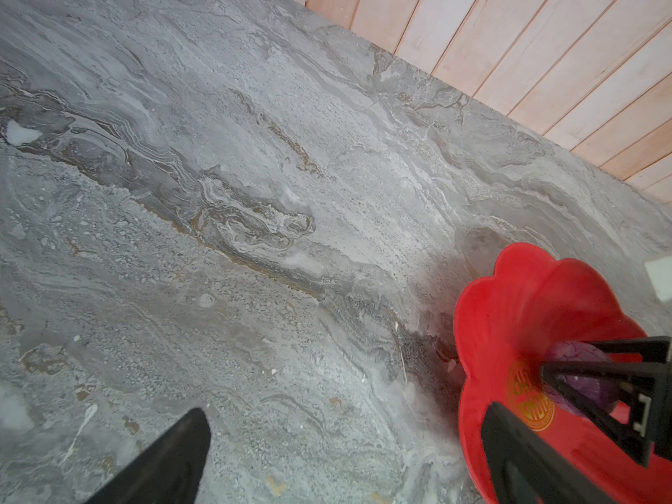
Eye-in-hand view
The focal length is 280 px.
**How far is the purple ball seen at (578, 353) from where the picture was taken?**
Around 240 millimeters.

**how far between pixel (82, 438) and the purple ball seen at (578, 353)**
It's about 371 millimeters.

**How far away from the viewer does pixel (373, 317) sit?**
Looks like 248 millimeters.

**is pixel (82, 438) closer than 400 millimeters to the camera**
yes

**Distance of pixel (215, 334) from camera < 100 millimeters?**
no

